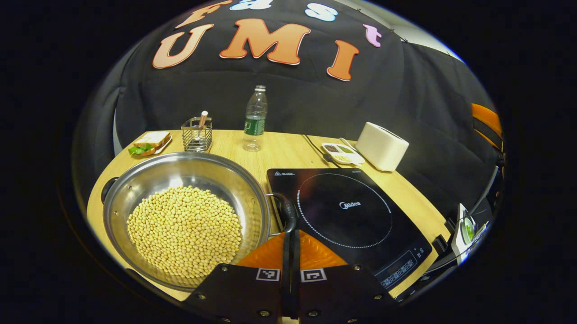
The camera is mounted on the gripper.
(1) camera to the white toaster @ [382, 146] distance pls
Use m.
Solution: Approximately 0.449 m.
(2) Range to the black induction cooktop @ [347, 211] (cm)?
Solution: The black induction cooktop @ [347, 211] sits about 22.1 cm away.
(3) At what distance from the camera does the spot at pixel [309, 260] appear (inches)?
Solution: I'd say 3.1 in.
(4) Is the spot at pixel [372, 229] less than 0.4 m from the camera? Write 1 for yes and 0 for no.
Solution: 1
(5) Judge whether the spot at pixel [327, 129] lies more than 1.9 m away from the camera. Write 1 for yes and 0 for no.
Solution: 0
